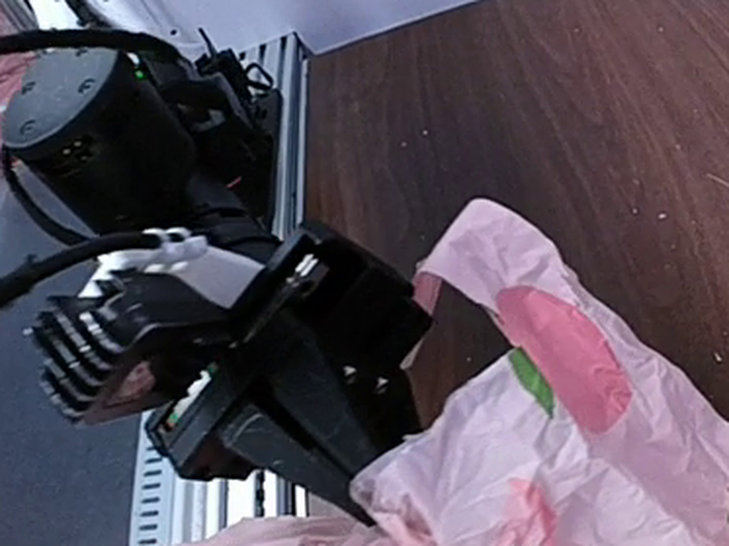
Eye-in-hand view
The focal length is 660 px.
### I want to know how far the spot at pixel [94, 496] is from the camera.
49.5 cm

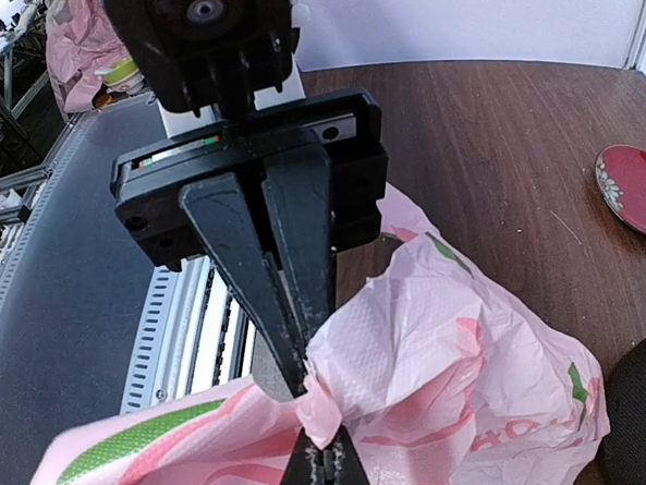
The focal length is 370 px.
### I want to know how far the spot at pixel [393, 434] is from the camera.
10.2 cm

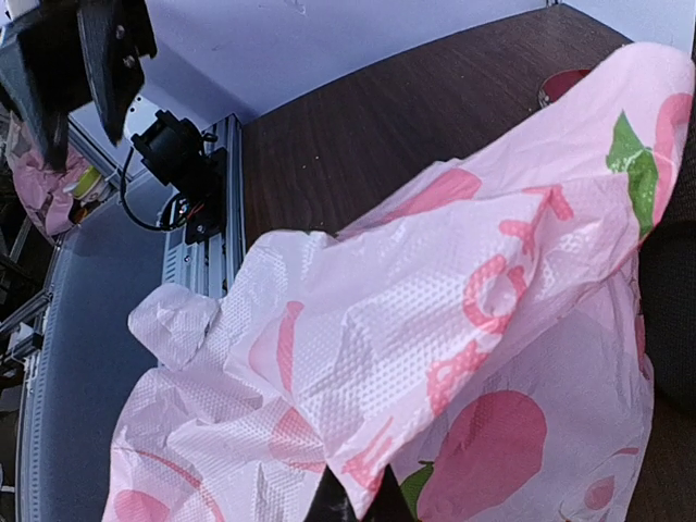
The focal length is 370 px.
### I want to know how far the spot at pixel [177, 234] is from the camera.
52.6 cm

